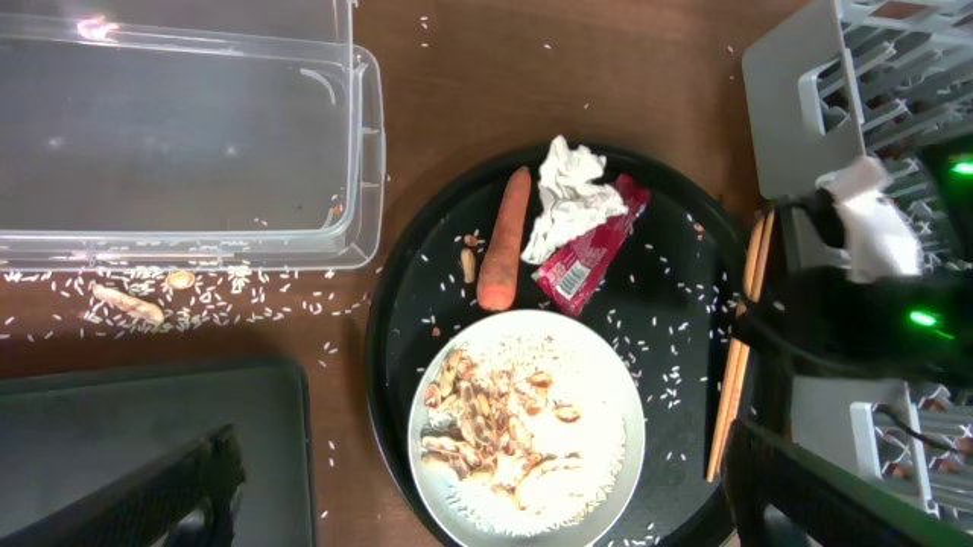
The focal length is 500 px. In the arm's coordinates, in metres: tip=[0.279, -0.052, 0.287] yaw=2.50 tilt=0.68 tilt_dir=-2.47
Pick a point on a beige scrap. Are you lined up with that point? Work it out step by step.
Beige scrap: pixel (143, 310)
Going straight down, the gripper lands at: (407, 392)
Gap right in the image ≈ -0.191 m
Gap up in the image ≈ 0.057 m
Image right, in the arm's axes = (cos(yaw), sin(yaw)) = (cos(2.50), sin(2.50)) = (-0.801, 0.598)
Image up, in the arm's axes = (-sin(yaw), cos(yaw)) = (-0.598, -0.801)
Move = gap right * image right + gap up * image up = -0.191 * (-0.801, 0.598) + 0.057 * (-0.598, -0.801) = (0.119, -0.160) m
Goal = tip + move = (0.279, -0.052) + (0.119, -0.160) = (0.398, -0.212) m
Distance to move = sqrt(0.119^2 + (-0.160)^2) = 0.199 m
Lined up (within 0.02 m)? 0.199 >= 0.02, so no
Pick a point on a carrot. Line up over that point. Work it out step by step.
Carrot: pixel (502, 260)
Going straight down, the gripper lands at: (407, 392)
Gap right in the image ≈ 0.068 m
Gap up in the image ≈ 0.101 m
Image right, in the arm's axes = (cos(yaw), sin(yaw)) = (cos(2.50), sin(2.50)) = (-0.801, 0.598)
Image up, in the arm's axes = (-sin(yaw), cos(yaw)) = (-0.598, -0.801)
Move = gap right * image right + gap up * image up = 0.068 * (-0.801, 0.598) + 0.101 * (-0.598, -0.801) = (-0.115, -0.040) m
Goal = tip + move = (0.279, -0.052) + (-0.115, -0.040) = (0.164, -0.092) m
Distance to move = sqrt((-0.115)^2 + (-0.040)^2) = 0.122 m
Lined up to begin with (within 0.02 m)? 0.122 >= 0.02, so no
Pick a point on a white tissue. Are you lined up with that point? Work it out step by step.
White tissue: pixel (579, 202)
Going straight down, the gripper lands at: (407, 392)
Gap right in the image ≈ 0.134 m
Gap up in the image ≈ 0.154 m
Image right, in the arm's axes = (cos(yaw), sin(yaw)) = (cos(2.50), sin(2.50)) = (-0.801, 0.598)
Image up, in the arm's axes = (-sin(yaw), cos(yaw)) = (-0.598, -0.801)
Move = gap right * image right + gap up * image up = 0.134 * (-0.801, 0.598) + 0.154 * (-0.598, -0.801) = (-0.199, -0.043) m
Goal = tip + move = (0.279, -0.052) + (-0.199, -0.043) = (0.080, -0.095) m
Distance to move = sqrt((-0.199)^2 + (-0.043)^2) = 0.204 m
Lined up (within 0.02 m)? 0.204 >= 0.02, so no
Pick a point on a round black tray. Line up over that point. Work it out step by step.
Round black tray: pixel (677, 511)
Going straight down, the gripper lands at: (407, 392)
Gap right in the image ≈ 0.227 m
Gap up in the image ≈ -0.098 m
Image right, in the arm's axes = (cos(yaw), sin(yaw)) = (cos(2.50), sin(2.50)) = (-0.801, 0.598)
Image up, in the arm's axes = (-sin(yaw), cos(yaw)) = (-0.598, -0.801)
Move = gap right * image right + gap up * image up = 0.227 * (-0.801, 0.598) + (-0.098) * (-0.598, -0.801) = (-0.123, 0.214) m
Goal = tip + move = (0.279, -0.052) + (-0.123, 0.214) = (0.156, 0.162) m
Distance to move = sqrt((-0.123)^2 + 0.214^2) = 0.247 m
Lined up to begin with (within 0.02 m)? 0.247 >= 0.02, so no
